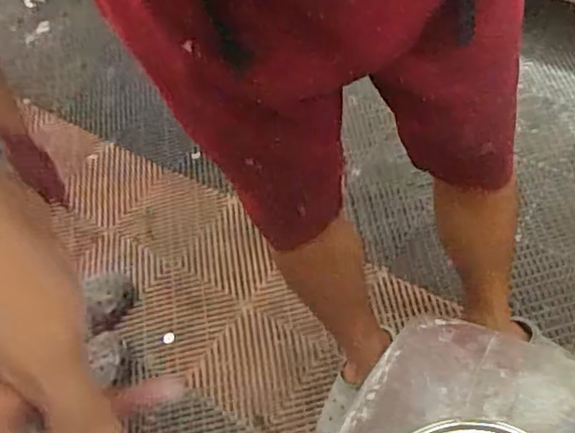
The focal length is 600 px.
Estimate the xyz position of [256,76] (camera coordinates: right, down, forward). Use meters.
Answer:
(-0.023, -0.125, 0.588)

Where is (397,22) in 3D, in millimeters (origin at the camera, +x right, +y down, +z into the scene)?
(105, -177, 574)

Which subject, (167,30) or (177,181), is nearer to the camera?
(167,30)

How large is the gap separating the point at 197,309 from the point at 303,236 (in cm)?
58.8

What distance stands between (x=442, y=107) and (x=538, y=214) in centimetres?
69.7

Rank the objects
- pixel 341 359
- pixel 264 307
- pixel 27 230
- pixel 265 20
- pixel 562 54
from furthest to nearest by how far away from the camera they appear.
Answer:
pixel 562 54 → pixel 264 307 → pixel 341 359 → pixel 265 20 → pixel 27 230

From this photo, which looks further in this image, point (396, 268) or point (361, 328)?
point (396, 268)

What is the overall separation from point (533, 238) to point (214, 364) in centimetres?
70.0

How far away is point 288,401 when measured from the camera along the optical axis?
1.113m

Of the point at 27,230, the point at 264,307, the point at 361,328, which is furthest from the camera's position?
the point at 264,307

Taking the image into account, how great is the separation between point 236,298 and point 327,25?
31.17 inches

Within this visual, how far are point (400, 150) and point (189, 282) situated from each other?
1.845ft

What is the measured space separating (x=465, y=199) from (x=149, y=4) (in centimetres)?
45.0

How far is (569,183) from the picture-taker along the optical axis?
1.246 meters

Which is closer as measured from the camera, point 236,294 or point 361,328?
point 361,328

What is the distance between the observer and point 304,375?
1133 mm

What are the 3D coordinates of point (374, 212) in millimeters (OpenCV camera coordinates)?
(194, -6, 1317)

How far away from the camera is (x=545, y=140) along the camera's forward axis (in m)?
1.334

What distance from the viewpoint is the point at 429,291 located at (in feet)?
3.872

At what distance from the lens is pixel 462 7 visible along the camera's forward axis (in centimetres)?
56.1

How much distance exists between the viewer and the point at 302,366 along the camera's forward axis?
1144 millimetres

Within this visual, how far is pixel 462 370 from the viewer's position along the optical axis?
0.606m

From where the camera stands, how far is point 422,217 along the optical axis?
128.7 cm
